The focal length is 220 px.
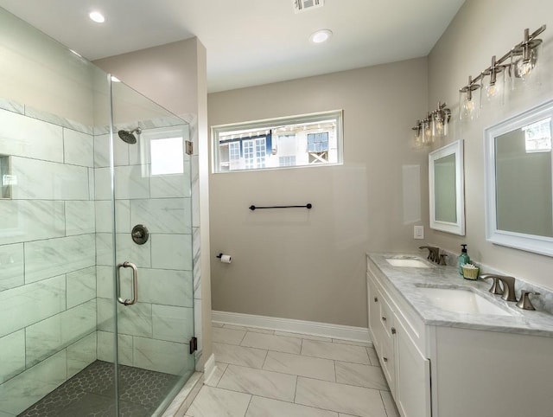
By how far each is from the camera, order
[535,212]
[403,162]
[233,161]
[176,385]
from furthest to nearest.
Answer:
[233,161]
[403,162]
[176,385]
[535,212]

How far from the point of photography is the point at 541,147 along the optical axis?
3.31 feet

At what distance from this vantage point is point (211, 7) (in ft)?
4.75

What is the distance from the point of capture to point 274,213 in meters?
2.36

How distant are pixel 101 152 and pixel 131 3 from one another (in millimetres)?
1062

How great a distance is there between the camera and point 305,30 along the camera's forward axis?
167 centimetres

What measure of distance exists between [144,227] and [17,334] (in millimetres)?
1005

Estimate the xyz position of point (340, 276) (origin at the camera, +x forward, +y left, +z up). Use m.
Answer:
(2.22, -0.64, -0.69)

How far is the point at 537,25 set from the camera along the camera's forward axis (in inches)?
39.7

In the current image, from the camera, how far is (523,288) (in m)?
1.08

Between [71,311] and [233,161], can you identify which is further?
[233,161]

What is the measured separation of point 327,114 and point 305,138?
33 cm

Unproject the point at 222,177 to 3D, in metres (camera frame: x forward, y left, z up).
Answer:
(2.51, 0.62, 0.35)

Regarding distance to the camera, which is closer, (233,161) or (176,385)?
(176,385)

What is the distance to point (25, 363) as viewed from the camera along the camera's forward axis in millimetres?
1477

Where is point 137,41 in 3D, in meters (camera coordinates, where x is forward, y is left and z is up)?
(1.73, 1.09, 1.32)

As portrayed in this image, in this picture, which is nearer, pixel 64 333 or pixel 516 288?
pixel 516 288

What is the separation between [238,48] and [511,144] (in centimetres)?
198

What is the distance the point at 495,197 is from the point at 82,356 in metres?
3.09

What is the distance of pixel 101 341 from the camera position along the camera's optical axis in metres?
1.76

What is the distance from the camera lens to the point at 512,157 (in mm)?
1160

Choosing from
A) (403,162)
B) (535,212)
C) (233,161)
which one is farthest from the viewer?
(233,161)

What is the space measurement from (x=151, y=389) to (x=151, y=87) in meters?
2.25
